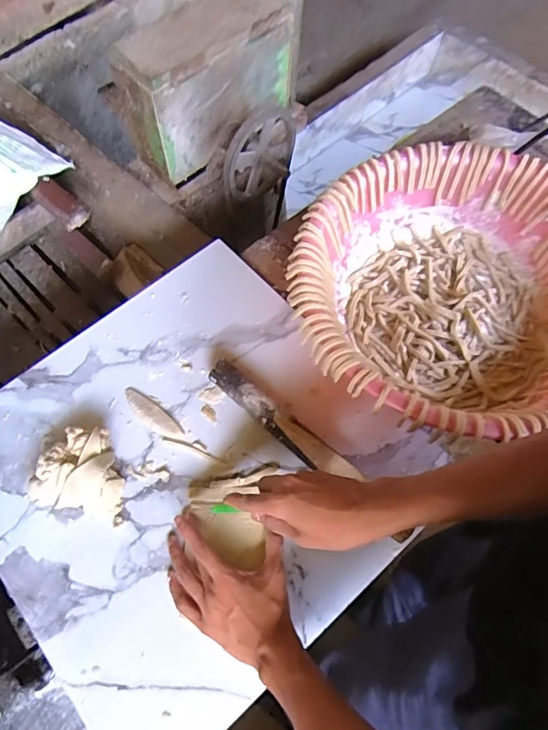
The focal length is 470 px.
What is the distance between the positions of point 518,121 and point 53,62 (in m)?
1.31

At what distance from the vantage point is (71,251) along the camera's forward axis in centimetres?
115.5

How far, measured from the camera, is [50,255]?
47.46 inches

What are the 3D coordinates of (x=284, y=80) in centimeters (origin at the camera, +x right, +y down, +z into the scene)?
(2.2, -62.2, 104.4)

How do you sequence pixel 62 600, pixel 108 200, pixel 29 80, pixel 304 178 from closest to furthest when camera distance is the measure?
pixel 62 600
pixel 108 200
pixel 29 80
pixel 304 178

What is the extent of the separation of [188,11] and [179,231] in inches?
15.92

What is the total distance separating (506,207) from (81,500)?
0.69 m

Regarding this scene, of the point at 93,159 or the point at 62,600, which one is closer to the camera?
the point at 62,600

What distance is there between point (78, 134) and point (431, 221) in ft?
3.02

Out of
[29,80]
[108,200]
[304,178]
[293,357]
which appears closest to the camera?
[293,357]

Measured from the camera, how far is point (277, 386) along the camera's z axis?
629 millimetres

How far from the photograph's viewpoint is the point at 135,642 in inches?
19.69

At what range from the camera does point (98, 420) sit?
1.996ft

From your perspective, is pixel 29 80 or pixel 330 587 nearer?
pixel 330 587

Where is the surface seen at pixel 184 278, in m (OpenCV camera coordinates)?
(-0.136, -0.130, 0.706)

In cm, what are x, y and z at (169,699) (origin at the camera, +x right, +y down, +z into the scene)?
(-11.0, 35.2, 48.2)

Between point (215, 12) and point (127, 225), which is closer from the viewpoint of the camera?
point (215, 12)

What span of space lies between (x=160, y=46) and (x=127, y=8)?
34.71 inches

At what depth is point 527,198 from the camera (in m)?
0.66

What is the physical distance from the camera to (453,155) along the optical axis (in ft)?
2.18

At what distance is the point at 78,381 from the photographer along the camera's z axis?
2.084ft

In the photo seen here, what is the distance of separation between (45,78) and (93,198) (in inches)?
21.27

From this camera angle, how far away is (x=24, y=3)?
4.329 feet
